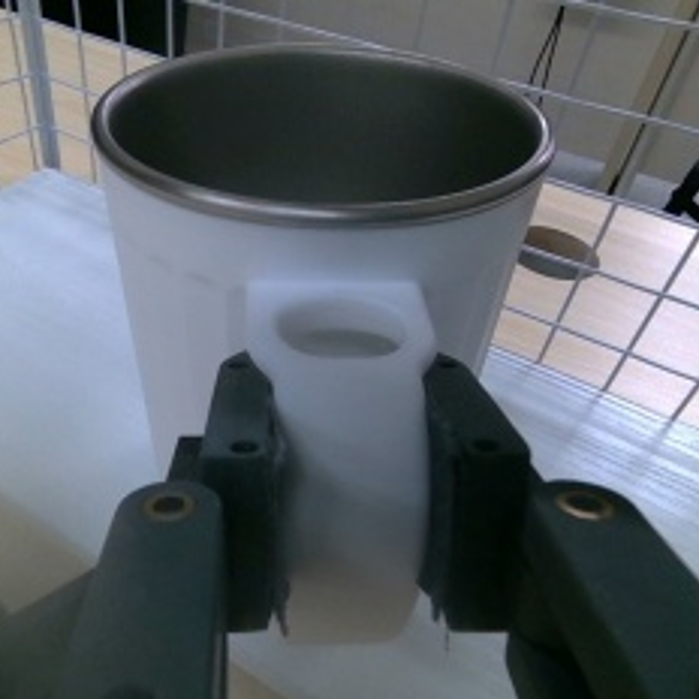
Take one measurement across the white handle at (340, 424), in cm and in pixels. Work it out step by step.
True size: about 4.8 cm
Edges: (340, 284), (340, 640)
Size in the image = 640 - 284 = 356 px
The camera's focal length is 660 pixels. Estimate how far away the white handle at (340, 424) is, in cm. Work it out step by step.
Depth = focal length * true size / size in the image = 660 * 4.8 / 356 = 8.9 cm
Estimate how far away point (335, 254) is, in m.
0.090
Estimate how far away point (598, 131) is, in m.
1.529
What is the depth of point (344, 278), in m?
0.093
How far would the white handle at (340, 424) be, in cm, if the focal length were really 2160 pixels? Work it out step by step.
Depth = focal length * true size / size in the image = 2160 * 4.8 / 356 = 29.1 cm
